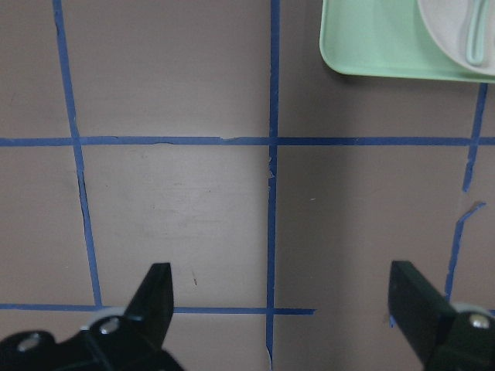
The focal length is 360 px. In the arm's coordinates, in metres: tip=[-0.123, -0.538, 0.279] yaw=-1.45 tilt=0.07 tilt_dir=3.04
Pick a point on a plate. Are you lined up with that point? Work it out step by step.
Plate: pixel (445, 17)
Spot straight below the gripper: (272, 152)
Offset right in the image: about 0.188 m
Offset up in the image: about 0.146 m
Image right, in the arm's axes = (cos(yaw), sin(yaw)) = (cos(-1.45), sin(-1.45)) = (0.121, -0.993)
Image up, in the arm's axes = (-sin(yaw), cos(yaw)) = (0.993, 0.121)
Move = offset right * image right + offset up * image up = 0.188 * (0.121, -0.993) + 0.146 * (0.993, 0.121) = (0.168, -0.169) m
Target = tip + move = (-0.123, -0.538) + (0.168, -0.169) = (0.045, -0.707) m
Distance to move = sqrt(0.168^2 + (-0.169)^2) = 0.238 m
Lined up (within 0.02 m)? 0.238 >= 0.02, so no
